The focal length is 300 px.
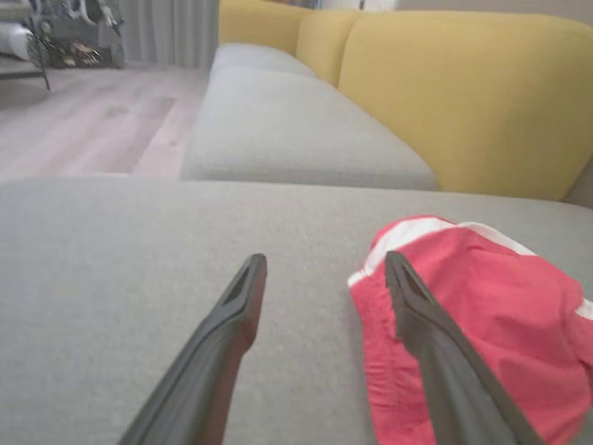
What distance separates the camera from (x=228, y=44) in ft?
7.821

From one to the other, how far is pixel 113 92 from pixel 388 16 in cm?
190.6

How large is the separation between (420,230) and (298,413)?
16.3cm

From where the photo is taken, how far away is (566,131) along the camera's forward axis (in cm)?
57.6

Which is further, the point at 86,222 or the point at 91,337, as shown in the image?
the point at 86,222

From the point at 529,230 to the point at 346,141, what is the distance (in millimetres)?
418

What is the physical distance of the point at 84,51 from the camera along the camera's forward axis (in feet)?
8.774

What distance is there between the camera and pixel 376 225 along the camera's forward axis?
1.178 ft

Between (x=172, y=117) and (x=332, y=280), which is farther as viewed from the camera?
(x=172, y=117)

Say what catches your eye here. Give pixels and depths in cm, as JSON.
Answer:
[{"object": "yellow backrest", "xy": [484, 93], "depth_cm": 61.2}]

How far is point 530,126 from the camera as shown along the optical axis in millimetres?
564

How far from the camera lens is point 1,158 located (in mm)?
1208

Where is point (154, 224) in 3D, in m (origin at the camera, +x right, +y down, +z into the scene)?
(-0.145, 0.002, 0.324)

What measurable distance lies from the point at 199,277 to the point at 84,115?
6.235 ft

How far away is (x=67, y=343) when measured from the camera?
20.3cm

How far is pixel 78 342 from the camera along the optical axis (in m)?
0.205

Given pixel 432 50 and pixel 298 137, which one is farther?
pixel 432 50

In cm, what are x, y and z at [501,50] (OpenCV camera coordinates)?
(42.2, -35.7, 58.5)
